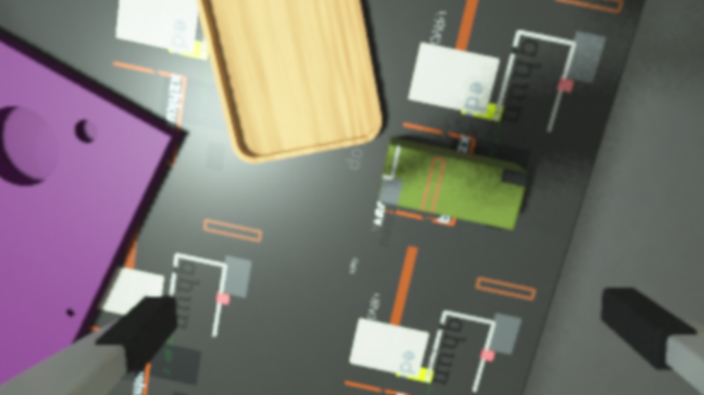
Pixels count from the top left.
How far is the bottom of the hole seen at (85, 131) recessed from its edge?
~0.008 metres
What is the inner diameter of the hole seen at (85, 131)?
~0.013 metres
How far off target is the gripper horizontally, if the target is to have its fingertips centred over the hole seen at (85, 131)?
~0.161 metres
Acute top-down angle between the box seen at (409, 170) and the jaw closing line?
~12 deg
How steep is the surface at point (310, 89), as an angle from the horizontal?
~0 deg
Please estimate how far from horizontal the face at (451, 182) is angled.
~0 deg
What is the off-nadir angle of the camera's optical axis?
~14 deg
